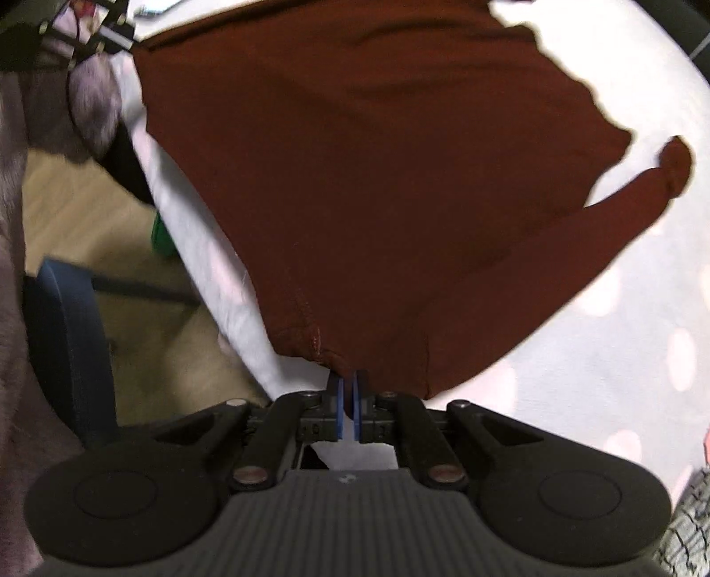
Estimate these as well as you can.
How far apart are pixel column 520, row 432 and pixel column 309, row 35 in real space, point to point (cm)? A rough figure will do. Number only.
34
depth from camera for pixel column 495, row 98
I need it in cm. A rough figure will do. Number only.
24
Is pixel column 520, row 432 nearer the camera than pixel column 204, row 100, or is it the reverse?
pixel column 520, row 432
Does pixel column 416, row 72 lie beyond 17 cm of the camera? Return a boolean.
true
What is the true 3D distance from pixel column 124, row 202 to pixel column 204, row 100 (cm)? A rough figure will do. Number only.
94
which one closer to camera, pixel column 124, row 202 or pixel column 262, row 220?
pixel column 262, row 220
camera to pixel column 309, row 35 distance pls
I need it in cm. A rough figure will do. Number only.
24
